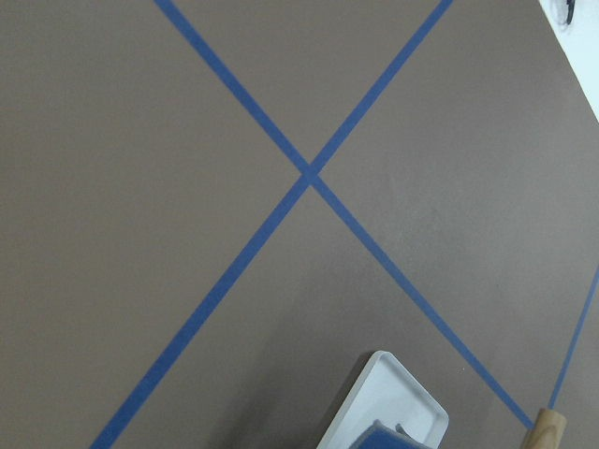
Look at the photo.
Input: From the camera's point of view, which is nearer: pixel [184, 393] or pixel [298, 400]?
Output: Pixel [184, 393].
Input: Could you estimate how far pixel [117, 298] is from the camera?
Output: 253 mm.
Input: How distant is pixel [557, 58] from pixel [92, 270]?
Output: 576 mm.
